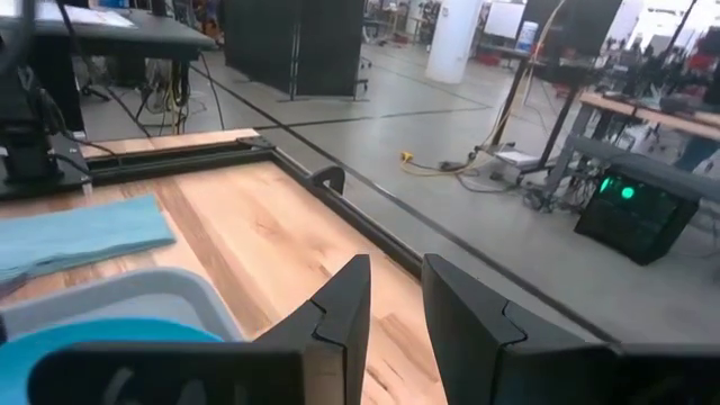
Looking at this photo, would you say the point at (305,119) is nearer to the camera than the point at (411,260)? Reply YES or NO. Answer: NO
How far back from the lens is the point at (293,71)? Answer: 407 centimetres
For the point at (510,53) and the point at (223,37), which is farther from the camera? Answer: the point at (223,37)
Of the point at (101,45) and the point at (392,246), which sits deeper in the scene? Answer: the point at (101,45)
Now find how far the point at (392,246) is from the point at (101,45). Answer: 95 centimetres
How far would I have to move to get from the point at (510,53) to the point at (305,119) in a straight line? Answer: 201 centimetres
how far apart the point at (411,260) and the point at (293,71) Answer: 398 centimetres
